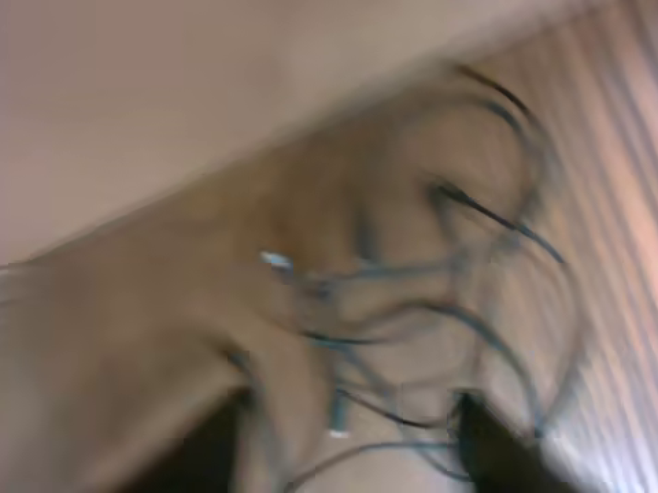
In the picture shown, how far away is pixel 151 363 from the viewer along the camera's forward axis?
460 mm

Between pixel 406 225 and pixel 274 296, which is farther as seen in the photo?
pixel 274 296

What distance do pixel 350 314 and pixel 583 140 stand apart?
201 millimetres

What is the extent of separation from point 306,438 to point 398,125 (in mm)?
270

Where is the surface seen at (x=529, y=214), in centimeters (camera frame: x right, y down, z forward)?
(12.9, -2.1, 27.8)

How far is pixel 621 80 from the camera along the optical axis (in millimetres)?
246

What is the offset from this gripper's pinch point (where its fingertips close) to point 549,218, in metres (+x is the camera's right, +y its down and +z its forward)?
(0.134, -0.052, 0.179)

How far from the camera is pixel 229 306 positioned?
403 millimetres

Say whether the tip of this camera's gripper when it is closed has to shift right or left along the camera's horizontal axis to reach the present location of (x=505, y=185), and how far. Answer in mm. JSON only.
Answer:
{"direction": "right", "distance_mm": 110}

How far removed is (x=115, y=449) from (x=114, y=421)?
0.035 metres

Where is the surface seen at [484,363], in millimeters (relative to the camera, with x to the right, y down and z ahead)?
(109, 82, 305)

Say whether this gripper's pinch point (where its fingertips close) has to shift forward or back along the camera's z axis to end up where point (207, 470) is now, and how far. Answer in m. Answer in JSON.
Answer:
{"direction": "back", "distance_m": 0.026}

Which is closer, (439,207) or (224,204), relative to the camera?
(439,207)

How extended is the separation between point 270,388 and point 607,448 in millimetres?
260

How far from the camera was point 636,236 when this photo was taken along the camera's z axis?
253mm

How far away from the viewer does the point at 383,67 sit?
0.923 ft

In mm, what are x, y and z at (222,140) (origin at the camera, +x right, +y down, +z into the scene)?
(-78, -79, 333)

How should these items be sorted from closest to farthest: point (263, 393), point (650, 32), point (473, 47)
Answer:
1. point (650, 32)
2. point (473, 47)
3. point (263, 393)

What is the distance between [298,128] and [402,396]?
0.721ft

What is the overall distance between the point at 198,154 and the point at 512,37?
234 mm

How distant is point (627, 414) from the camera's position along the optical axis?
26.7 cm

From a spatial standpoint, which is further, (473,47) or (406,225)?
(406,225)

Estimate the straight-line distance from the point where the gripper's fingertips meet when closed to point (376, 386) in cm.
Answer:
26.4

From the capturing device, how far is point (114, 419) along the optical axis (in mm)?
500

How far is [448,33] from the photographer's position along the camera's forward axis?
26.1cm

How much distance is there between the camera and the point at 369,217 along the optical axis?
33.0 cm

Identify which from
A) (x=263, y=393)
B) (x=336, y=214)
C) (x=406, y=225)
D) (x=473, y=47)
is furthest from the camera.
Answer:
(x=263, y=393)
